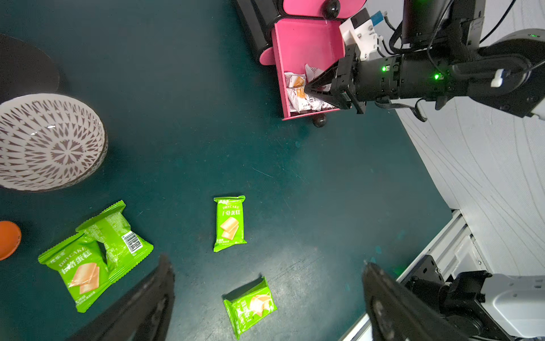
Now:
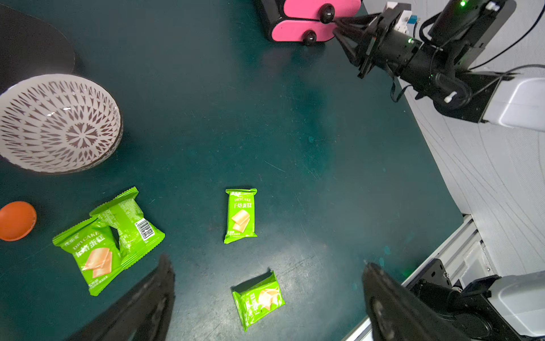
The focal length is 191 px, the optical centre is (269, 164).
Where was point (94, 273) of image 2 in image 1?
[81, 289]
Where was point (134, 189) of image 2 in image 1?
[122, 202]
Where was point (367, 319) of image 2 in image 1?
[362, 319]
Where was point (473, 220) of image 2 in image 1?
[461, 215]
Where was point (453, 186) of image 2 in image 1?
[440, 183]
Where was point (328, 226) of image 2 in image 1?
[318, 229]
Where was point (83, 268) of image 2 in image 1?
[70, 284]
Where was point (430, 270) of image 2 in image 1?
[421, 267]
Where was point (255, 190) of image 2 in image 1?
[244, 197]
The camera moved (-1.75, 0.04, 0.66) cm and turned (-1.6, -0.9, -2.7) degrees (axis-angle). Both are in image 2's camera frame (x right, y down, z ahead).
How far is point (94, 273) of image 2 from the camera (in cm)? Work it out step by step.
Match in image 1: (81, 289)
Lens distortion: small, but non-square pixels can throw off triangulation
Depth: about 22.7 cm
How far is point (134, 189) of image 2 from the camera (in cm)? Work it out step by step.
Match in image 1: (122, 202)
Lens distortion: small
With the camera's turn undone = (122, 202) rotated by (1.6, 0.9, 2.7) degrees = (126, 189)
Parallax in x = 126 - 134 = -8 px, too small to triangulate
Depth: about 26.9 cm
